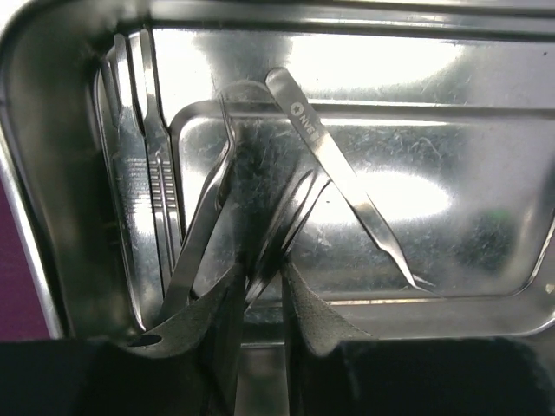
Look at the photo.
[INFO] camera range to the point at x=183, y=295: 6.2 in.
[INFO] nearest to cam (the point at x=14, y=95|the point at x=377, y=159): The point at x=14, y=95.
[INFO] line length the point at x=377, y=159 to the point at x=273, y=158: 1.7 in.
[INFO] extra camera distance the point at x=535, y=217 compared to the point at x=460, y=66: 1.1 in.
[INFO] the point at x=273, y=158/the point at x=204, y=380 closer to camera: The point at x=204, y=380.
